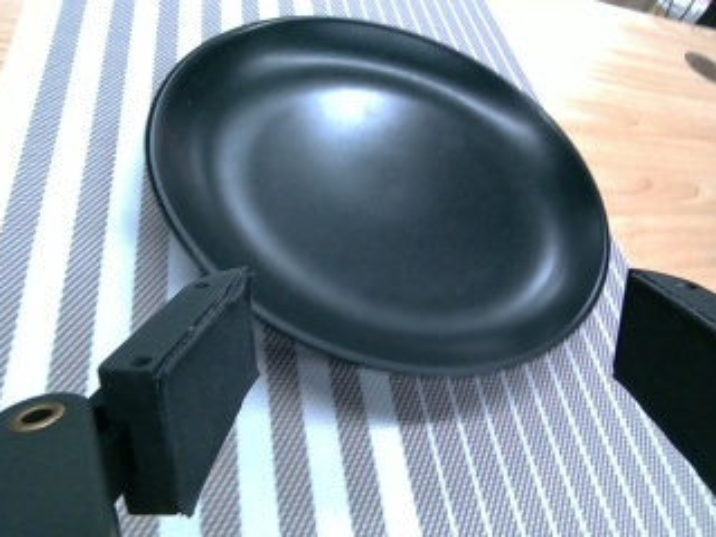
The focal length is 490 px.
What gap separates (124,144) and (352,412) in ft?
0.502

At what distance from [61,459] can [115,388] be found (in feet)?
0.037

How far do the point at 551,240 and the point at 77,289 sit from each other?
7.98 inches

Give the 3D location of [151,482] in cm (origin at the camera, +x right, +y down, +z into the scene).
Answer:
(-2.8, 2.9, 6.7)

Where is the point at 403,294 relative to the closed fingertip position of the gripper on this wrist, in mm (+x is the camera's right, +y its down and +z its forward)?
(2, 3, 92)

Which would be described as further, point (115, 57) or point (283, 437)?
point (115, 57)

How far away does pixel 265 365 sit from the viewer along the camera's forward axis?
179mm

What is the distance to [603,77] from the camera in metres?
0.371

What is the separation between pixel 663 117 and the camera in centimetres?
36.0

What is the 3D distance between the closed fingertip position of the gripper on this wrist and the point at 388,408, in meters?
0.082

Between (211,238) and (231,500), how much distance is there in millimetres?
91

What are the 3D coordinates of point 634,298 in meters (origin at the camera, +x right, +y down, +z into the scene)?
(0.050, 0.006, 0.085)

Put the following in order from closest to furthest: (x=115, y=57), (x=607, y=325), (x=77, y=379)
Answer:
(x=77, y=379), (x=607, y=325), (x=115, y=57)

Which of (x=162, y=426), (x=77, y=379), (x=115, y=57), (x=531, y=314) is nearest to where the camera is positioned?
(x=162, y=426)

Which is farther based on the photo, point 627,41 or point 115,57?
point 627,41

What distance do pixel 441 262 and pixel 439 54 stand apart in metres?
0.132

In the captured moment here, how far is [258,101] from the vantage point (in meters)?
0.241

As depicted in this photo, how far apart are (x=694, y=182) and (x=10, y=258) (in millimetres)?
388

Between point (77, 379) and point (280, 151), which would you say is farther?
point (280, 151)

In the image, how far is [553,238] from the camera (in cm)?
23.3

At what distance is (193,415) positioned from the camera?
7.1 centimetres

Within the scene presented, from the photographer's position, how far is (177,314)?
77 mm

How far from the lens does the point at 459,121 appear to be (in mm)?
272

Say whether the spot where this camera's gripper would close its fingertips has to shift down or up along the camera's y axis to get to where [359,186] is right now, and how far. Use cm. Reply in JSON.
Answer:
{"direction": "up", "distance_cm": 4.7}

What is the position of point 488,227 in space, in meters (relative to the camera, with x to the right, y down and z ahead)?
(0.065, -0.020, 0.236)

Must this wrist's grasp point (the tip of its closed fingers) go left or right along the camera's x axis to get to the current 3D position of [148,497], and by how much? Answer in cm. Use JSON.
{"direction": "left", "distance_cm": 4.6}

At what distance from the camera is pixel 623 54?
1.323 feet
